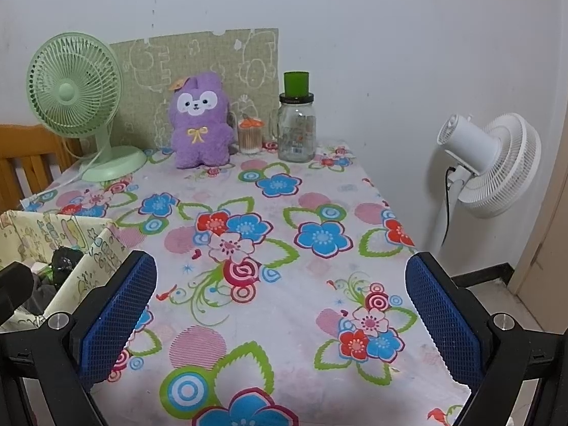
- Measured horizontally, which side edge of the photo is a longer distance from the yellow cartoon-print fabric box near (23, 236): right or left?
1. left
2. right
- 2
- If this photo were cut into a left photo and a right photo, which one, right or left, would the yellow cartoon-print fabric box near (23, 236) mostly be missing from?
1. left
2. right
- 2
